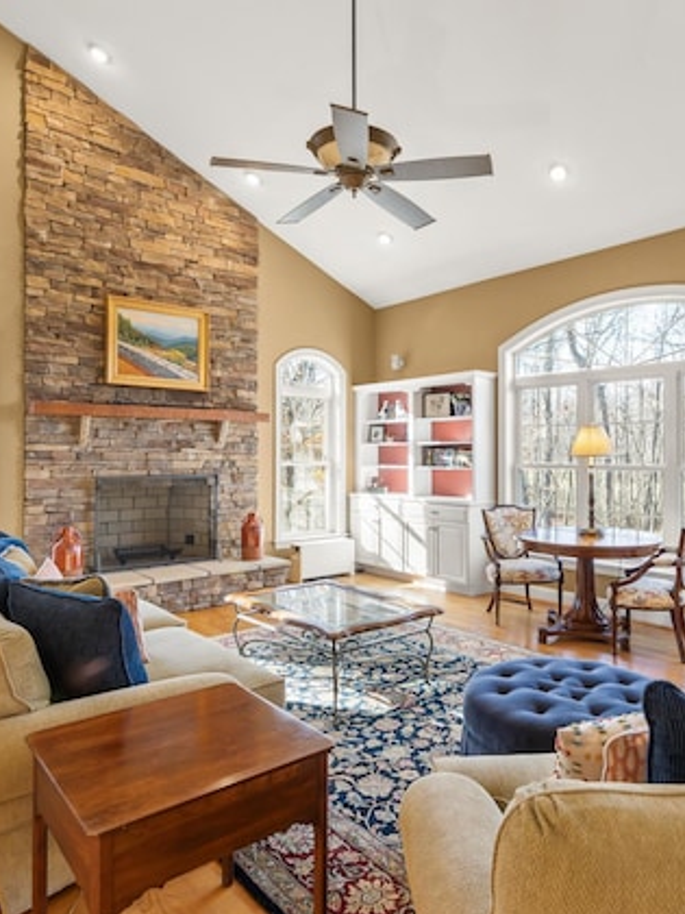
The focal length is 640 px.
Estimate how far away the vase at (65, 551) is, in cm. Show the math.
Edges: (65, 525), (68, 577)
True span ≈ 41.3 cm
Apparent span = √((68 - 65)² + (577 - 525)²) = 52 px
Distance from the camera = focal length · true span / apparent span = 640 · 41.3 / 52 = 508.3 cm
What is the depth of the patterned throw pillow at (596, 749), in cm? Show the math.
Edges: (554, 746), (647, 746)
True span ≈ 18.1 cm
Apparent span = 647 - 554 = 93 px
Distance from the camera = focal length · true span / apparent span = 640 · 18.1 / 93 = 124.6 cm
